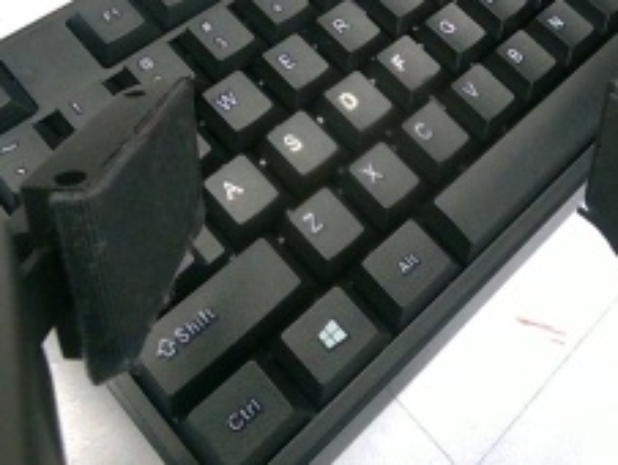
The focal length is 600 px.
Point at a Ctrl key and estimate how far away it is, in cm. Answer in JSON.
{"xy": [244, 422], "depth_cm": 11.9}
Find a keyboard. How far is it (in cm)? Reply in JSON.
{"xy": [400, 20], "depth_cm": 16.5}
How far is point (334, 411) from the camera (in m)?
0.125
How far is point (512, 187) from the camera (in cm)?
14.9
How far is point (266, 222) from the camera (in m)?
0.140
